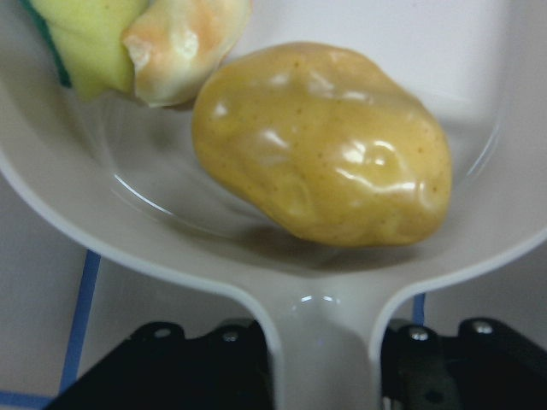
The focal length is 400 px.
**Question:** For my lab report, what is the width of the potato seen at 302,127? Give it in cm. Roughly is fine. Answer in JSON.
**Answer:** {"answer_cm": 7}

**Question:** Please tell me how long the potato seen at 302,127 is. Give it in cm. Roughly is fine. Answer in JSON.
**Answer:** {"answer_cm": 10}

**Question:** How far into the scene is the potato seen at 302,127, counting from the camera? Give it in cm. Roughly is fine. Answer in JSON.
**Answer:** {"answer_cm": 14}

